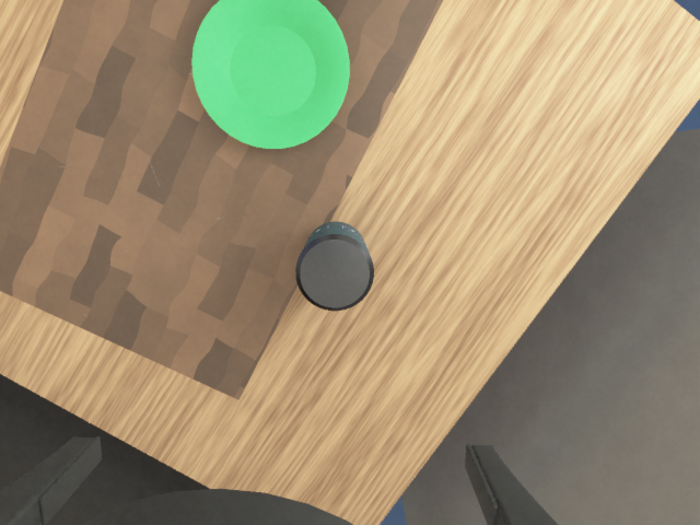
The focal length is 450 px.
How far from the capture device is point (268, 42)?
45.0cm

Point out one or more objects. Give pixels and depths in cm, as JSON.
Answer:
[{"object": "plate", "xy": [270, 69], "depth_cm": 45.5}, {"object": "can", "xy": [335, 267], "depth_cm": 37.3}]

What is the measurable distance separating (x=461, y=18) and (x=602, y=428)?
1.534ft

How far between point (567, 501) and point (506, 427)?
6.45 inches

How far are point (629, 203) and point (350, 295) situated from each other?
1.806ft

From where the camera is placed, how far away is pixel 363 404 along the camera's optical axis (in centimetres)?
52.8

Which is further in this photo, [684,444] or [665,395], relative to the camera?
[665,395]

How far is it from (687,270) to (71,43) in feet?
2.338

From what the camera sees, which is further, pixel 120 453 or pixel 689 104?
pixel 120 453

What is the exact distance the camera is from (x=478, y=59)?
462 millimetres

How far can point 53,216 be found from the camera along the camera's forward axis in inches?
18.89

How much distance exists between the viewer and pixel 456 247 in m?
0.497

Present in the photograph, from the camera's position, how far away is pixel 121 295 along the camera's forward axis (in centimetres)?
49.7

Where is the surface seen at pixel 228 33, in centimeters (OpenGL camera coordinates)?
(-12.0, 22.5, -44.2)

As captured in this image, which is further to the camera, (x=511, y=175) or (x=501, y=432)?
(x=501, y=432)

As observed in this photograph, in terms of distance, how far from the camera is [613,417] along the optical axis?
1.641 ft

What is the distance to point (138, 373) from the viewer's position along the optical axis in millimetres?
515

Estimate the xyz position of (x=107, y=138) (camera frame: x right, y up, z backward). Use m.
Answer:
(-0.251, 0.129, -0.467)
